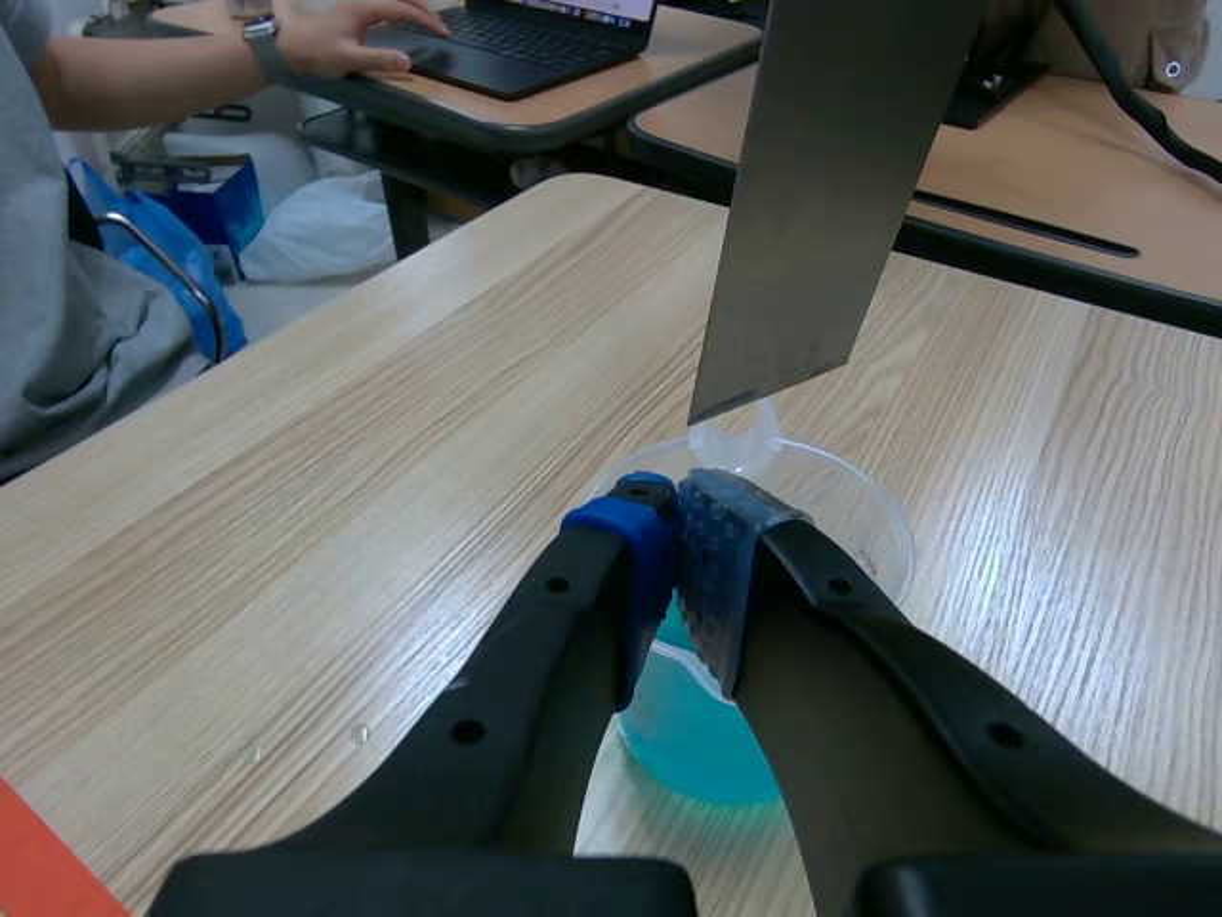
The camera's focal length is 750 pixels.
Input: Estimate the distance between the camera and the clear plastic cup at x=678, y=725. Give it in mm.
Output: 206 mm
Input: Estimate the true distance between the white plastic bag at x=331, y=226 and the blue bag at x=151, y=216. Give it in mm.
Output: 406 mm
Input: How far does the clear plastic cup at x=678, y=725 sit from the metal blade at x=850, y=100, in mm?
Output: 157 mm
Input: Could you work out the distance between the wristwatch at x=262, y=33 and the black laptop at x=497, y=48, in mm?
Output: 245 mm
